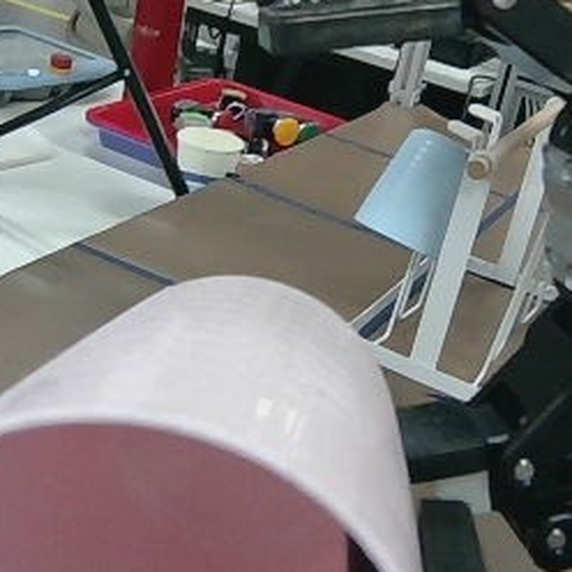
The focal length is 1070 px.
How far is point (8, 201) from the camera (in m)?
1.089
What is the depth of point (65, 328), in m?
0.734
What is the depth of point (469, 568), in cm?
13.5
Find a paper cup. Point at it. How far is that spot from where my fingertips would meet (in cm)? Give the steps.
Where the fingertips would meet: pixel (423, 563), depth ≈ 16.0 cm
Paper cup: pixel (409, 204), depth ≈ 77.2 cm
Forward = object depth - fingertip depth = 77.2 - 16.0 = 61.2 cm
Right of the fingertips ≈ 3.7 cm
Down from the fingertips ≈ -4.0 cm
Straight-line distance = √(forward² + right² + down²) = √(61.2² + 3.7² + (-4.0)²) = 61.4 cm
